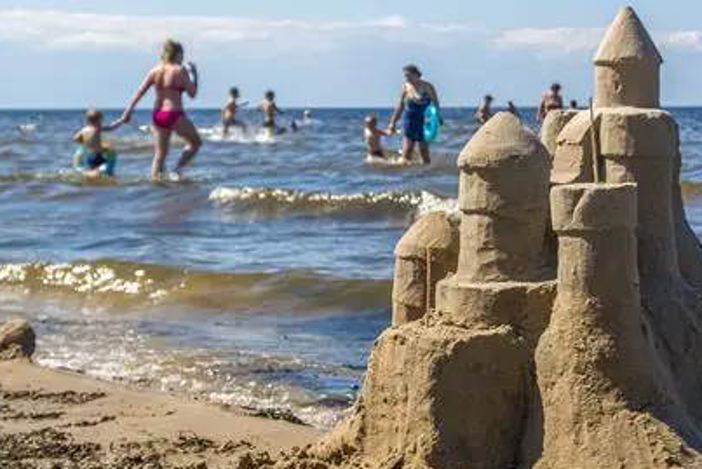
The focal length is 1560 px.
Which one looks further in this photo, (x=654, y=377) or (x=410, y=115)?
(x=410, y=115)

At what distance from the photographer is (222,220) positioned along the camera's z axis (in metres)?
17.8

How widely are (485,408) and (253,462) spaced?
102 cm

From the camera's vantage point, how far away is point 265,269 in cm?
1323

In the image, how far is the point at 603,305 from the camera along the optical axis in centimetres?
464

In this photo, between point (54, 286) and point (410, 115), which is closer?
point (54, 286)

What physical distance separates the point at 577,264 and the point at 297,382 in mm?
4244

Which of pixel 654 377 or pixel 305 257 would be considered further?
pixel 305 257

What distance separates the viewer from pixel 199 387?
8.58 meters

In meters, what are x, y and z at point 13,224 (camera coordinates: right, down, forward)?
(-3.85, -0.12, 17.74)

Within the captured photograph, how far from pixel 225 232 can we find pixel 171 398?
8.61 m

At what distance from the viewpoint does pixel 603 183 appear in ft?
16.0

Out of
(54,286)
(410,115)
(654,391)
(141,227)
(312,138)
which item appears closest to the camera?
(654,391)

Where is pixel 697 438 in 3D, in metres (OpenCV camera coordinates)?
(1.06, 0.62, 4.75)

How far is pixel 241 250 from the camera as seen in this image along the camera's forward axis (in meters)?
14.8

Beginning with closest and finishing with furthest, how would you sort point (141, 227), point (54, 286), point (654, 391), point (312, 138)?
point (654, 391) < point (54, 286) < point (141, 227) < point (312, 138)

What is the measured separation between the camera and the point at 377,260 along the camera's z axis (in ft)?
46.2

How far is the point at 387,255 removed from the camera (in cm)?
1446

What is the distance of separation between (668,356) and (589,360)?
0.48 meters

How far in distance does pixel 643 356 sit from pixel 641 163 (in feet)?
2.27

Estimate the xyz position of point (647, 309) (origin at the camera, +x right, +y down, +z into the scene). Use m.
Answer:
(0.95, 0.24, 4.99)

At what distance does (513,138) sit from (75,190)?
684 inches

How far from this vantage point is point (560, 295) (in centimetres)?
471
